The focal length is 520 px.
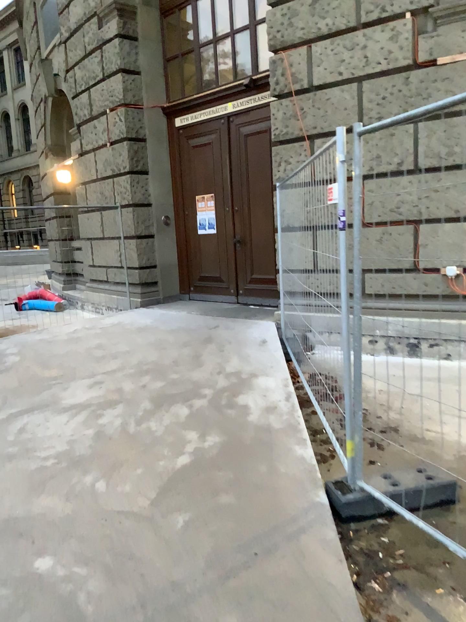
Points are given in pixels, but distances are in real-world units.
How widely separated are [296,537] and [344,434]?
0.63 m

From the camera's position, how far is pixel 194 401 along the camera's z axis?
161 inches

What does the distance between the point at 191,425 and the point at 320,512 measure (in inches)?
51.6

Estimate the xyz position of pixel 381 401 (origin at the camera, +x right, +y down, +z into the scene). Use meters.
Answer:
(1.16, 0.75, 3.99)

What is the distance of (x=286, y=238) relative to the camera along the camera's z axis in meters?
3.85

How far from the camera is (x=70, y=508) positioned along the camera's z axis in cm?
271

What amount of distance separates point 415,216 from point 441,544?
58.4 inches

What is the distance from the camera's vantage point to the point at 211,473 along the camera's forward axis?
2971 mm

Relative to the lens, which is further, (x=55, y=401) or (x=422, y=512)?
(x=55, y=401)

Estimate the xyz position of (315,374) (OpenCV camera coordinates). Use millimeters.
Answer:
(605, 506, 3727)

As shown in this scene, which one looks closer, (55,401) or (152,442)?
(152,442)

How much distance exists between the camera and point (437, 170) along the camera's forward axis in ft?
6.73

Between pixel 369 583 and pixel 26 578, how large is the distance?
1.45 meters

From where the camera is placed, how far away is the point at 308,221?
11.3ft

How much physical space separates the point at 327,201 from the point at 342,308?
2.43 feet

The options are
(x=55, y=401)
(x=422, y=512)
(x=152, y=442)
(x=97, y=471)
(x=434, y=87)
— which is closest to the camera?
(x=434, y=87)

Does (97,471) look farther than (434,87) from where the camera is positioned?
Yes

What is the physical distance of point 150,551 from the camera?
2328 millimetres

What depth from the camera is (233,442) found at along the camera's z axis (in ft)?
11.0

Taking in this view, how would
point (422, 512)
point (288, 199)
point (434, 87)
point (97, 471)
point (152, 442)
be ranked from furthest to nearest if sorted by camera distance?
point (288, 199) → point (152, 442) → point (97, 471) → point (422, 512) → point (434, 87)

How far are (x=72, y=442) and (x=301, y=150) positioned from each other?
8.01 ft

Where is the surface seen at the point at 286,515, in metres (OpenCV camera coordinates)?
(0.27, 1.05, 2.56)

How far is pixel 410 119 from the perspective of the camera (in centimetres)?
214
